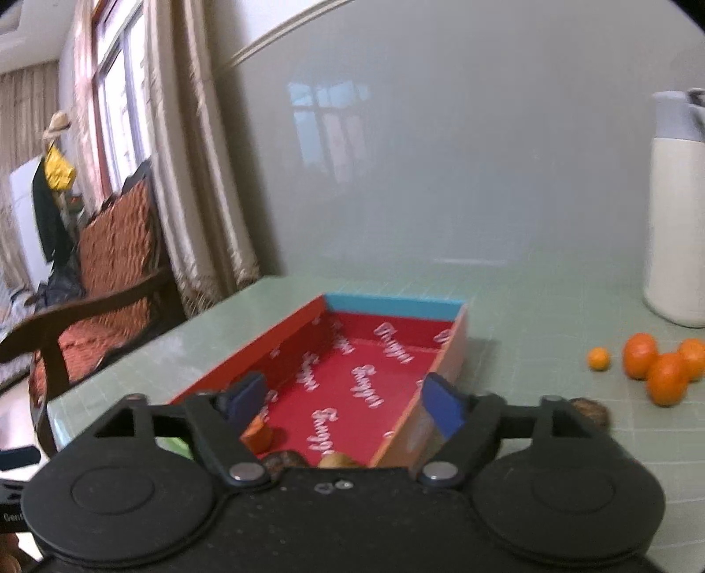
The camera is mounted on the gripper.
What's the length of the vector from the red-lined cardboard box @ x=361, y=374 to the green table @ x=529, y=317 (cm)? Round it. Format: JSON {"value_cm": 21}
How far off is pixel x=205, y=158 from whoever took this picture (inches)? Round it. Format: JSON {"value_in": 25}
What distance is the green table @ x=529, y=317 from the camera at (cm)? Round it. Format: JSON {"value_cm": 34}
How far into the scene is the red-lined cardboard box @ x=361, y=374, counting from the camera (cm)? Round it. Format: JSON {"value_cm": 31}
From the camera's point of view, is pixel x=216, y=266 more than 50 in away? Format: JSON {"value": false}
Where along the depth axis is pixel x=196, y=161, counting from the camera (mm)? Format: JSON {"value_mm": 644}
